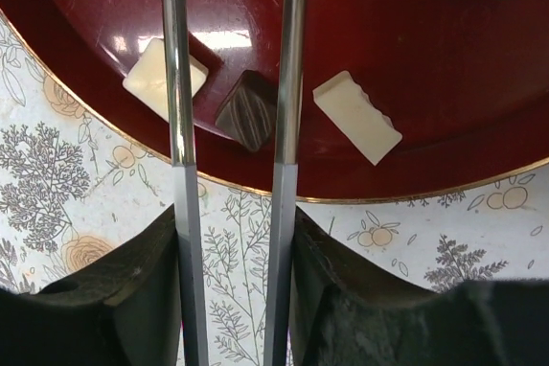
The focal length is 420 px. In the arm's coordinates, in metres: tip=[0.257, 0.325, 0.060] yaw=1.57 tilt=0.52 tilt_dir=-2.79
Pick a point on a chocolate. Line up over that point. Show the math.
Chocolate: pixel (246, 113)
Where the gripper would land: (248, 177)
Offset right in the image ≈ -0.002 m
Offset up in the image ≈ 0.026 m
Image right, in the arm's axes = (cos(yaw), sin(yaw)) = (cos(1.57), sin(1.57)) = (0.001, 1.000)
Image up, in the arm's axes = (-sin(yaw), cos(yaw)) = (-1.000, 0.001)
Move = offset right * image right + offset up * image up = -0.002 * (0.001, 1.000) + 0.026 * (-1.000, 0.001) = (-0.026, -0.002) m
Target = tip + move = (0.257, 0.325) + (-0.026, -0.002) = (0.231, 0.323) m
Distance to move = sqrt((-0.026)^2 + (-0.002)^2) = 0.026 m
Already lined up (within 0.02 m)? 0.026 >= 0.02, so no
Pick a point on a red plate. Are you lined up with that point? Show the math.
Red plate: pixel (489, 80)
Where the gripper would land: (248, 177)
Offset right in the image ≈ 0.091 m
Offset up in the image ≈ 0.041 m
Image right, in the arm's axes = (cos(yaw), sin(yaw)) = (cos(1.57), sin(1.57)) = (0.001, 1.000)
Image up, in the arm's axes = (-sin(yaw), cos(yaw)) = (-1.000, 0.001)
Move = offset right * image right + offset up * image up = 0.091 * (0.001, 1.000) + 0.041 * (-1.000, 0.001) = (-0.041, 0.091) m
Target = tip + move = (0.257, 0.325) + (-0.041, 0.091) = (0.216, 0.416) m
Distance to move = sqrt((-0.041)^2 + 0.091^2) = 0.100 m
Lined up (within 0.02 m)? 0.100 >= 0.02, so no
